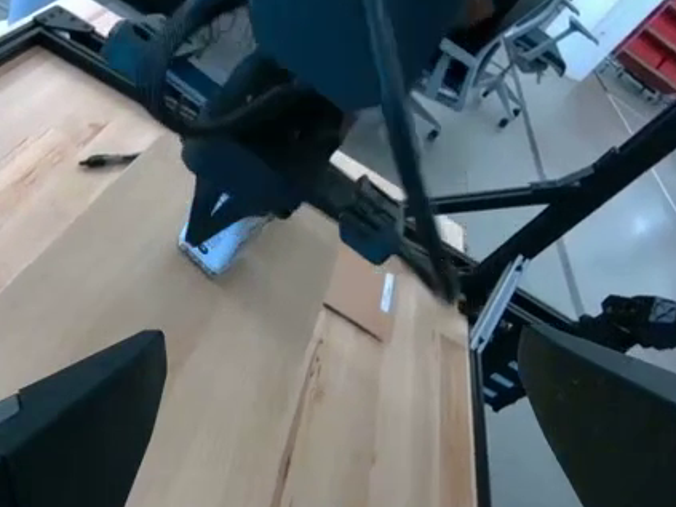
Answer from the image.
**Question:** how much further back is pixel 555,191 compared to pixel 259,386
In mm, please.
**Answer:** 375 mm.

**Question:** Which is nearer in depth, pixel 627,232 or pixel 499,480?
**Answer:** Pixel 499,480, by the look of it.

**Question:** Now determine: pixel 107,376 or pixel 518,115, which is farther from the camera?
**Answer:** That's pixel 518,115.

